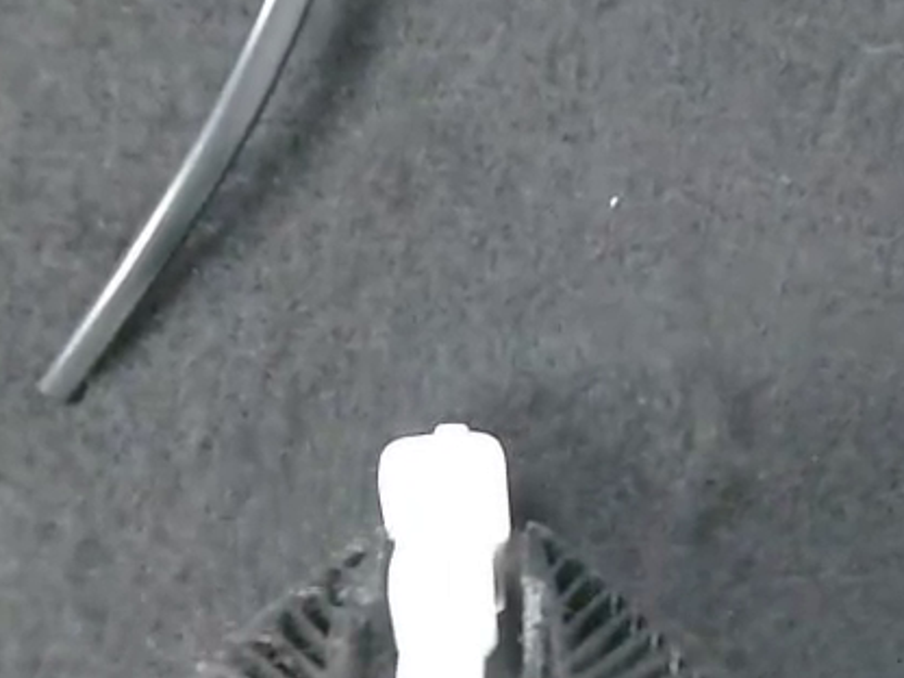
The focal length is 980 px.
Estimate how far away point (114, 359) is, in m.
0.126
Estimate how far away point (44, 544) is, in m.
0.130
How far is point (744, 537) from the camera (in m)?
0.131
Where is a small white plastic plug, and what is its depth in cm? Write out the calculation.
Location: (444, 563)
Opposite edges: (390, 603), (500, 596)
Span in the image = √((500 - 390)² + (603 - 596)²) = 110 px
Real span ≈ 1.3 cm
Distance from the camera = focal length × real span / span in the image = 980 × 1.3 / 110 = 11.6 cm
